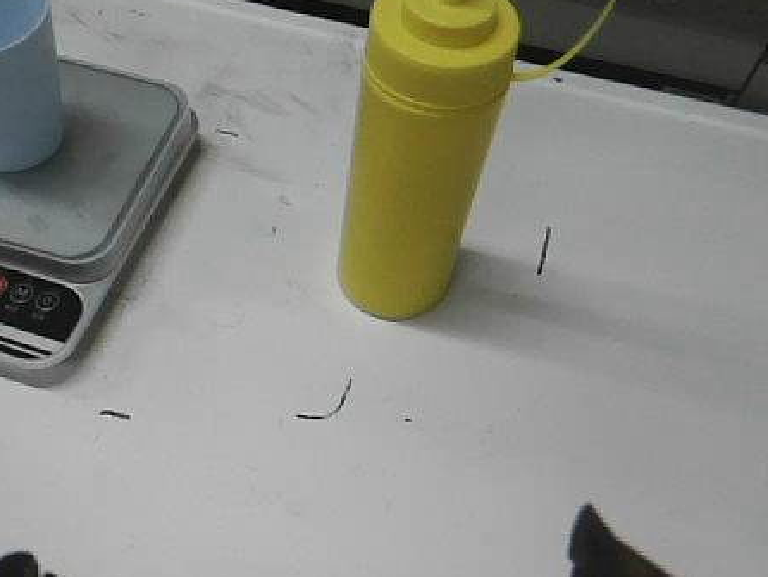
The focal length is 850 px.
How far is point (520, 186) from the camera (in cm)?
52.4
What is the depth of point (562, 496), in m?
0.41
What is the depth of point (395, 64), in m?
0.33
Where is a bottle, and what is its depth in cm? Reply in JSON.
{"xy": [443, 37], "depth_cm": 32.8}
